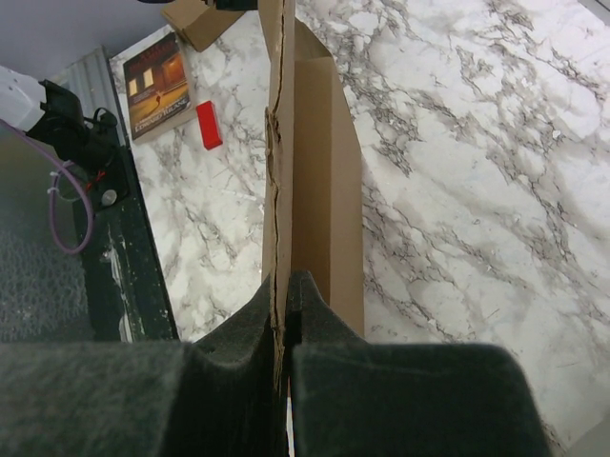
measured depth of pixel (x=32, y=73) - 774 millimeters
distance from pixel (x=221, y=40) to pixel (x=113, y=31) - 262 millimeters
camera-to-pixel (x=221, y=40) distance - 687 millimeters
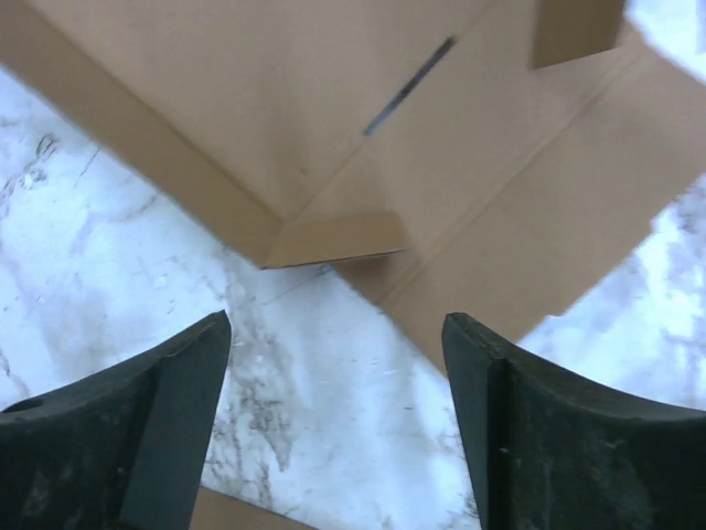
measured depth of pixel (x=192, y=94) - 206 millimeters
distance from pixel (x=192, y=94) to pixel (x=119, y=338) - 127 millimeters
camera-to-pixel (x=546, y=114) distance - 209 millimeters
